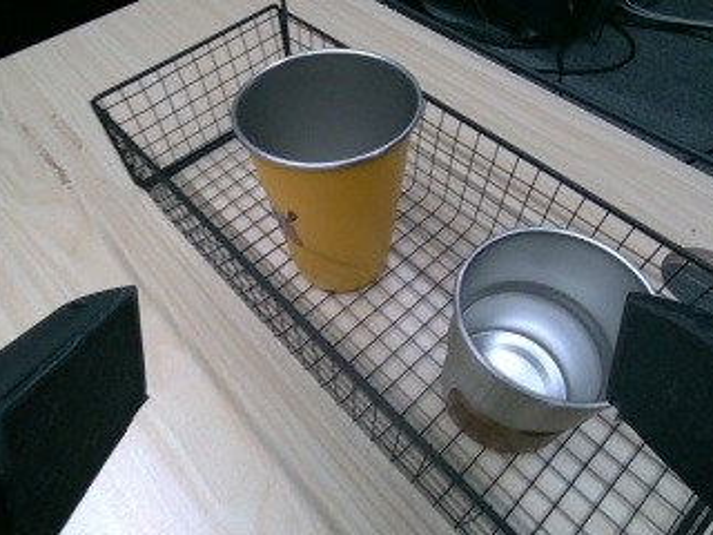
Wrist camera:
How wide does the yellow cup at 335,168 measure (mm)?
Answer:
71 mm
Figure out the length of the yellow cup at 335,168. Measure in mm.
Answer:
109 mm
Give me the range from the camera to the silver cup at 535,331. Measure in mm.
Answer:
252 mm
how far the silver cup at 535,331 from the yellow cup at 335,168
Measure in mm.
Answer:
142 mm
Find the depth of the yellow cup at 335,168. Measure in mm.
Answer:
191 mm
